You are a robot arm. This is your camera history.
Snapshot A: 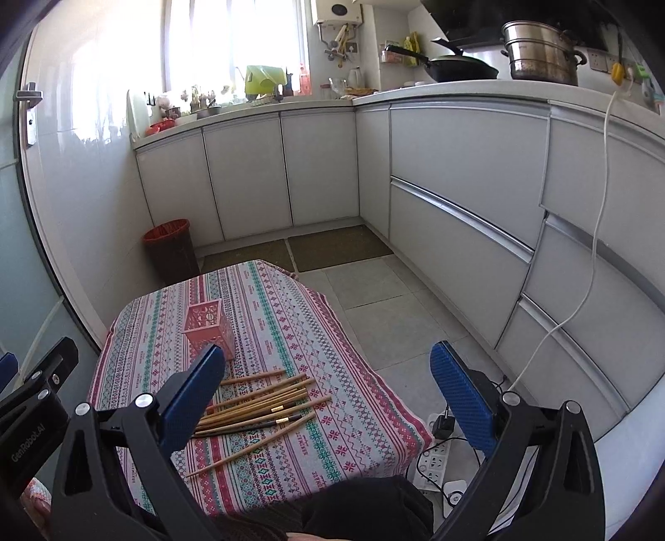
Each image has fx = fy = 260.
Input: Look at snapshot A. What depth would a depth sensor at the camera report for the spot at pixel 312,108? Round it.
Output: 113 cm
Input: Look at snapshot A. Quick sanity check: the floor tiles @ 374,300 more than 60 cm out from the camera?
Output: yes
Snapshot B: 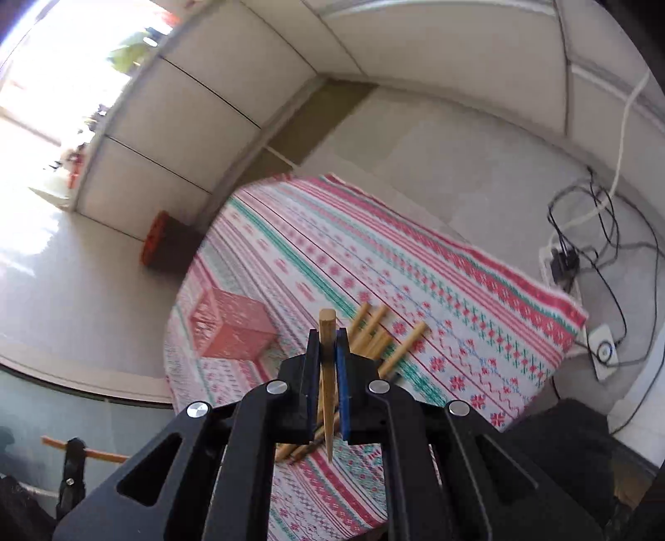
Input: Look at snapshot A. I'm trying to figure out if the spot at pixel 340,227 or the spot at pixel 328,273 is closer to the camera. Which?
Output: the spot at pixel 328,273
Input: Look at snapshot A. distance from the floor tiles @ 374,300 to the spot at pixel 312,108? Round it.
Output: 100 cm
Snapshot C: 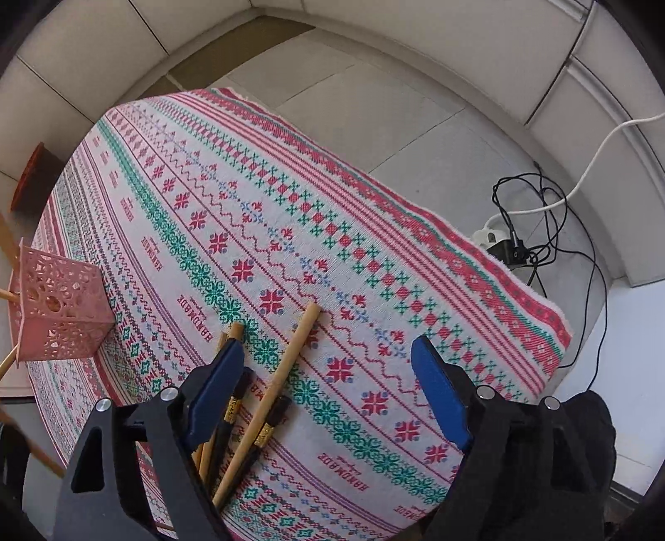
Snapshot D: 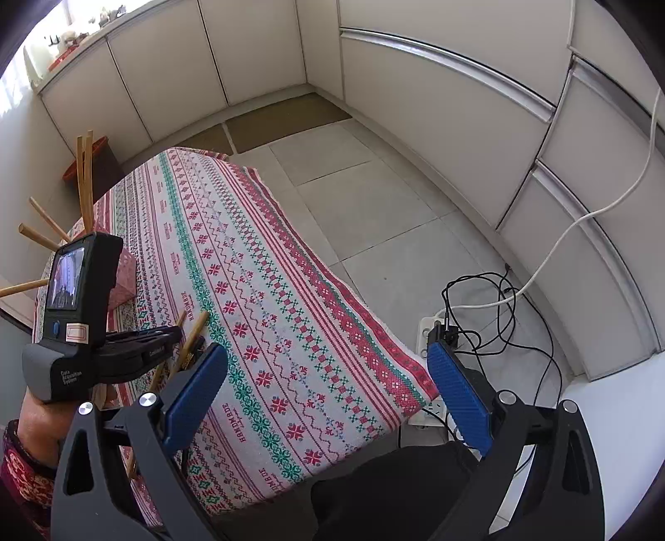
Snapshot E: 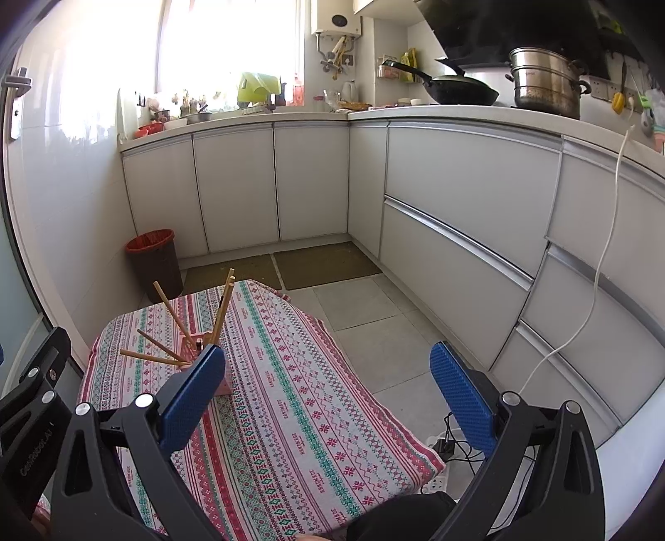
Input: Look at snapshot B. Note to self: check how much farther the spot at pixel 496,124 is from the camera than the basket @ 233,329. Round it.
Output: 19 cm
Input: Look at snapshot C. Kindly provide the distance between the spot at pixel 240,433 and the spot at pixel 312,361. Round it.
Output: 7 cm
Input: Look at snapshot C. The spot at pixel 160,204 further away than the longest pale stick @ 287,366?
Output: yes
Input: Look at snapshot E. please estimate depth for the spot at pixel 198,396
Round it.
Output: 8 cm
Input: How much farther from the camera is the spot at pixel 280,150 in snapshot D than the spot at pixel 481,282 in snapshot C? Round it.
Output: 70 cm
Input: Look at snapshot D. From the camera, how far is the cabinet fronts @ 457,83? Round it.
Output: 37 cm
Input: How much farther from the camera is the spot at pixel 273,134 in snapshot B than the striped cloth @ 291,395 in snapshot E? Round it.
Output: 71 cm
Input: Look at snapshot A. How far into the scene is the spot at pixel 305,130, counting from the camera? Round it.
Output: 118 cm
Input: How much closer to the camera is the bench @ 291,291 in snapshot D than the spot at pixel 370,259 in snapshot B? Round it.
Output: 4 cm
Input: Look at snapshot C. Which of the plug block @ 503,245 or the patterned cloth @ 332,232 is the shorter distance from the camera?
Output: the patterned cloth
